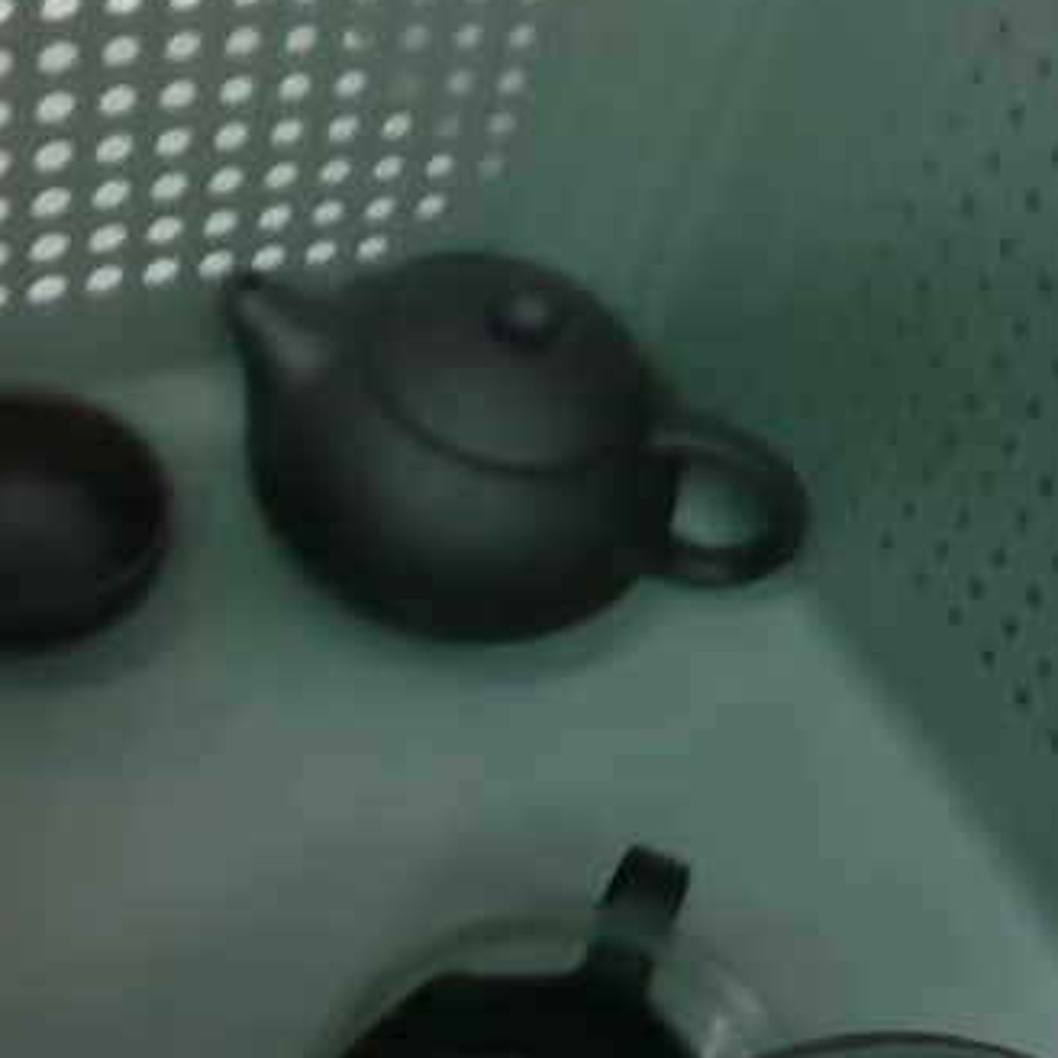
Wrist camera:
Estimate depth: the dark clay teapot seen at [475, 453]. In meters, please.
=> 0.36 m
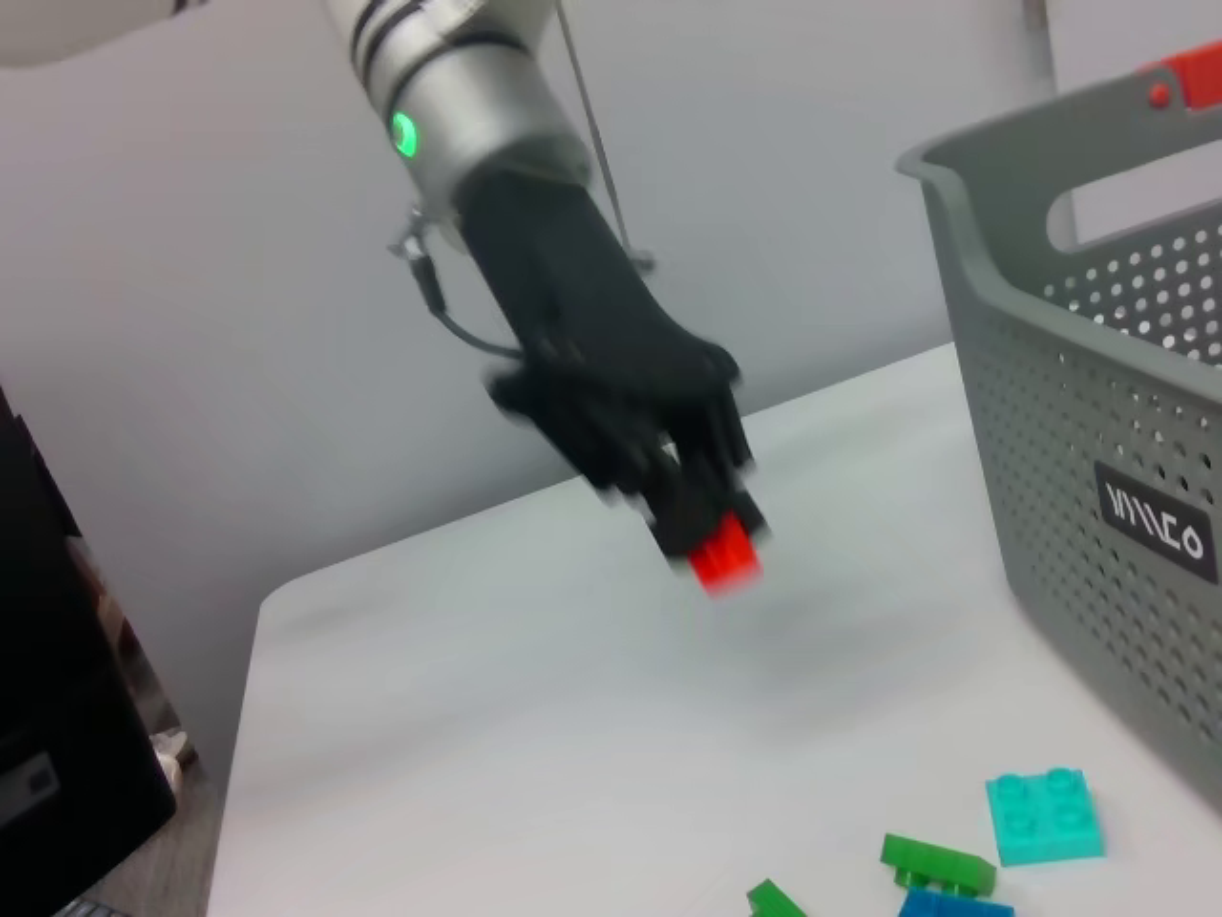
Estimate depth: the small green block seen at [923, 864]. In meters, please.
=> 0.37 m
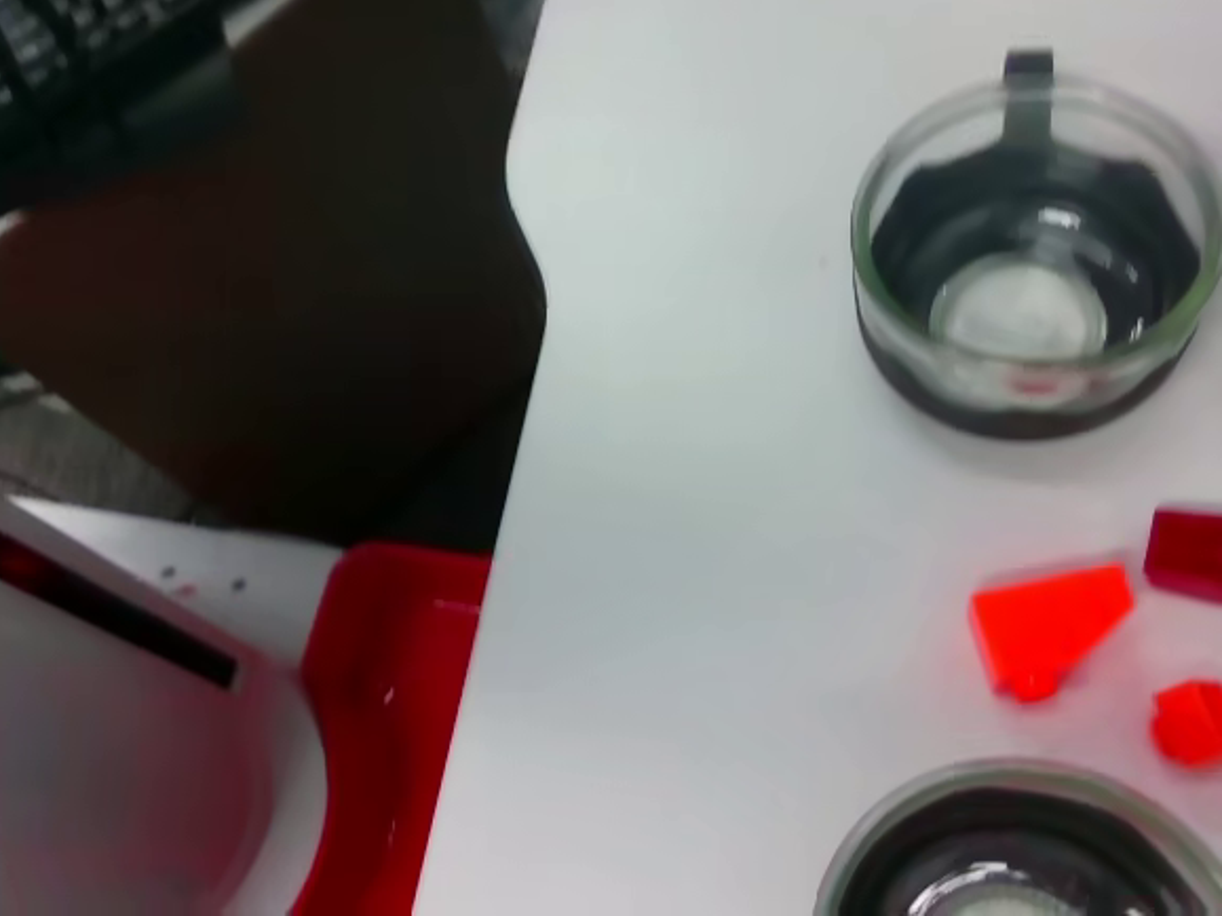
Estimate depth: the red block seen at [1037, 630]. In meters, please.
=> 0.27 m
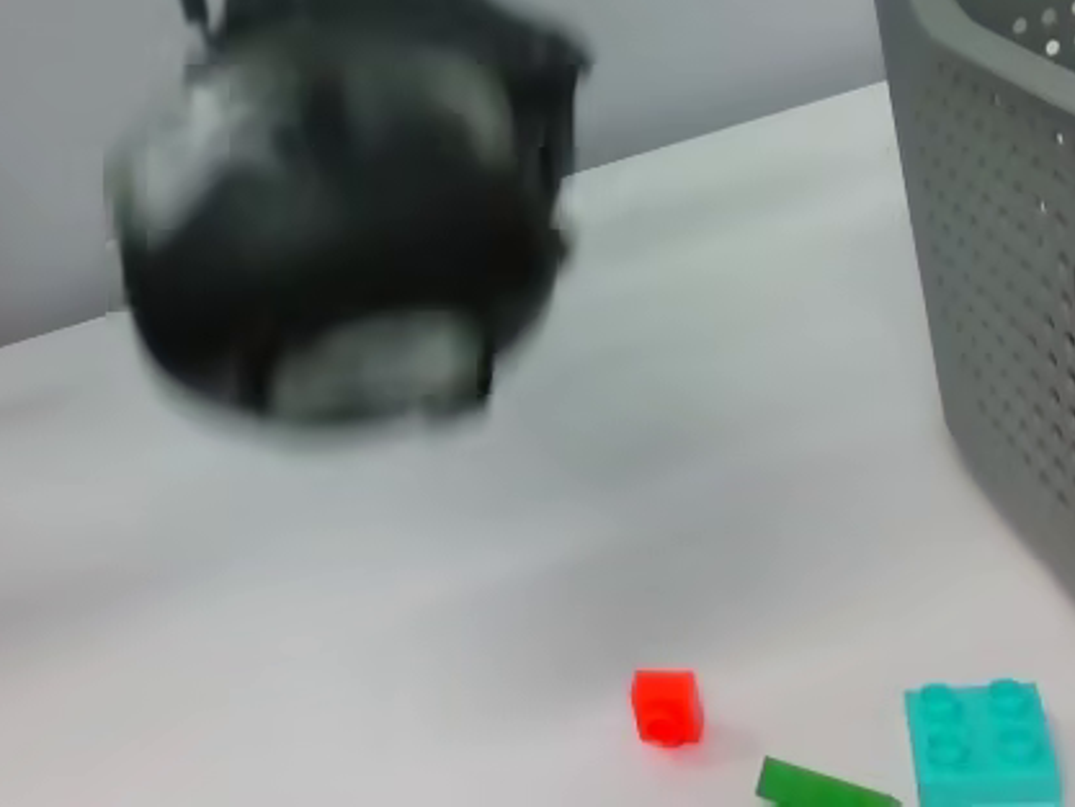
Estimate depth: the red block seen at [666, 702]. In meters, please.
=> 0.40 m
